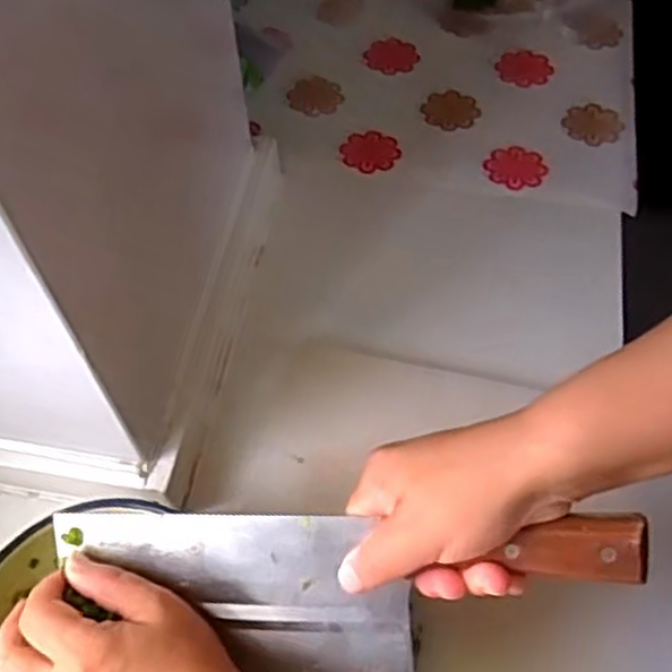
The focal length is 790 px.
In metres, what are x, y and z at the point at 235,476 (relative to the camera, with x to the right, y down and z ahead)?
(-0.072, 0.101, 0.566)

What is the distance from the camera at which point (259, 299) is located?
64.1 cm

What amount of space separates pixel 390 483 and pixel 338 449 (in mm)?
206

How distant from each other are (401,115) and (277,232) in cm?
18.0

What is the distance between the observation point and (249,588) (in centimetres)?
40.1

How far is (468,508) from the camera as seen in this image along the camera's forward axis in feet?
1.11

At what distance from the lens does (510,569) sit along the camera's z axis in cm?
36.1

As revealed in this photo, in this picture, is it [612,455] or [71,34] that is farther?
[71,34]

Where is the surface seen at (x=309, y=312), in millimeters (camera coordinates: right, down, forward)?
(-21, -19, 633)

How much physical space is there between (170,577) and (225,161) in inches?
15.39

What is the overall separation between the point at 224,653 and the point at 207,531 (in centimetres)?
5.9

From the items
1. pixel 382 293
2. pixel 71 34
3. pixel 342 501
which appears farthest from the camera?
pixel 71 34

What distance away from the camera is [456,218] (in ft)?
2.27

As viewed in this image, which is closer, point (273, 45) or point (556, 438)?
point (556, 438)

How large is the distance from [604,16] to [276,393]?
489 millimetres

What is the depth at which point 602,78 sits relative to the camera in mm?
764

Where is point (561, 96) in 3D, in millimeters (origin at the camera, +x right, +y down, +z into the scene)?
(214, -227, 754)

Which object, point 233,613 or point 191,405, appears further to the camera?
point 191,405

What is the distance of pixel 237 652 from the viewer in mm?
402

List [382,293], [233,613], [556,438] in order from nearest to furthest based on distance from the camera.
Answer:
[556,438] < [233,613] < [382,293]

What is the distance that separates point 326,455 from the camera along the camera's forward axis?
566 mm

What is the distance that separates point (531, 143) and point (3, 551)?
549mm

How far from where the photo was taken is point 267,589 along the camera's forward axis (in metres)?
0.40
